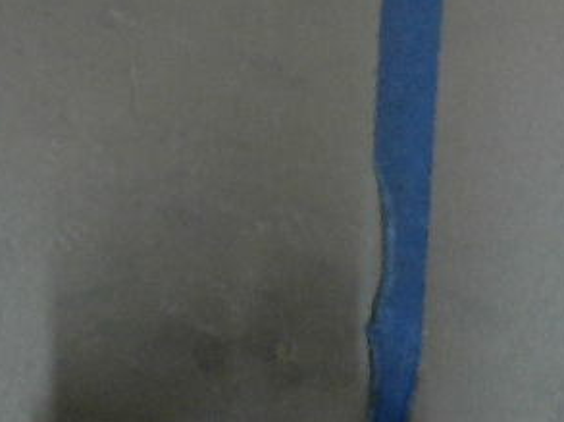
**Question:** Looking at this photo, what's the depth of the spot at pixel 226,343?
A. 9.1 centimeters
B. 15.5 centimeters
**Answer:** B

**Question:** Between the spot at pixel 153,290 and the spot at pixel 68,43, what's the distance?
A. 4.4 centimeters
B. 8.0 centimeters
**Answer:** A

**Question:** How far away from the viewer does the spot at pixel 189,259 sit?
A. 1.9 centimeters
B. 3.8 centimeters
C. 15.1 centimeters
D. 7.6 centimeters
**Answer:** C

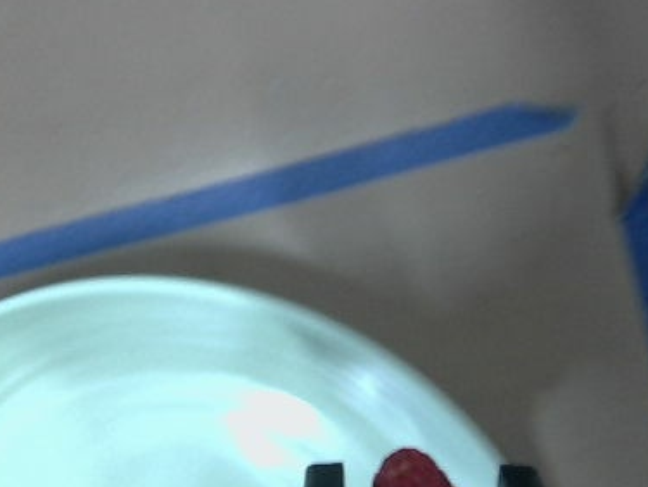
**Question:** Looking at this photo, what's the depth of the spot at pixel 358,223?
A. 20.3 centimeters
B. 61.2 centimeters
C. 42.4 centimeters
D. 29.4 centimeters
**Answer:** A

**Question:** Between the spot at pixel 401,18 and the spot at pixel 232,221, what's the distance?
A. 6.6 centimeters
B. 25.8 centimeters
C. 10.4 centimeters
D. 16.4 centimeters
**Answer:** A

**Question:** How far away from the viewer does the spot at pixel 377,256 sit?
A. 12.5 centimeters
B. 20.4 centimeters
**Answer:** B

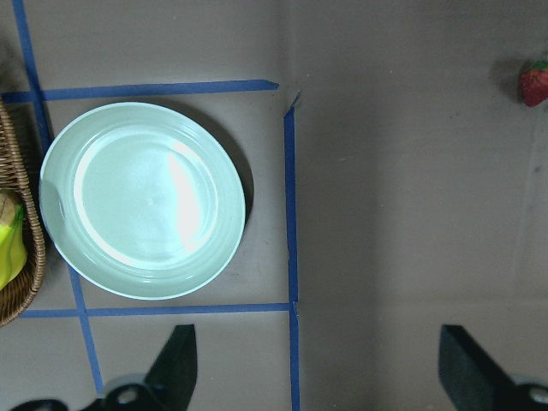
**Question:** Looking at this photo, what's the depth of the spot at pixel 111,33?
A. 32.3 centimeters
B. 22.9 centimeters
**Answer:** A

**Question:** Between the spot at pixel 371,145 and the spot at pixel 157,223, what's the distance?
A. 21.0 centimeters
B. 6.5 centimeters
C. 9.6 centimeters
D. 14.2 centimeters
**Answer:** A

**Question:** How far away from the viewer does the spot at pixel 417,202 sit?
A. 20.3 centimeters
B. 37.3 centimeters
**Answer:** B

